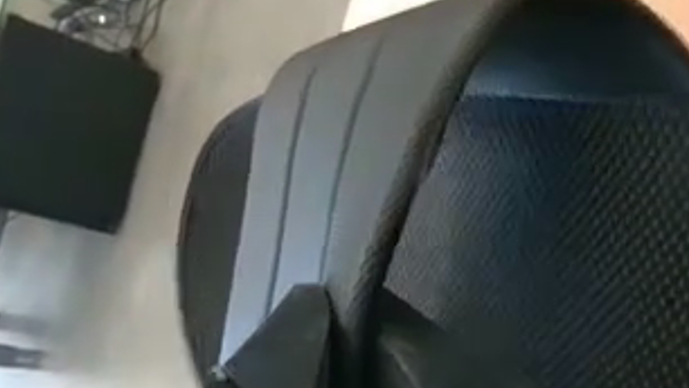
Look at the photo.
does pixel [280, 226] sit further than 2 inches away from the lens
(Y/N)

Y

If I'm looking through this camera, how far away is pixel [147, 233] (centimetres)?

230.6 centimetres

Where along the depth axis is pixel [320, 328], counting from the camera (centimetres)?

9.0 centimetres

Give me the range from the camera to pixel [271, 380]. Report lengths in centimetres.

7.4 centimetres

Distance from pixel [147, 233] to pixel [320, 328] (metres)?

2.309 metres

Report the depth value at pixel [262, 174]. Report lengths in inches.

5.4 inches

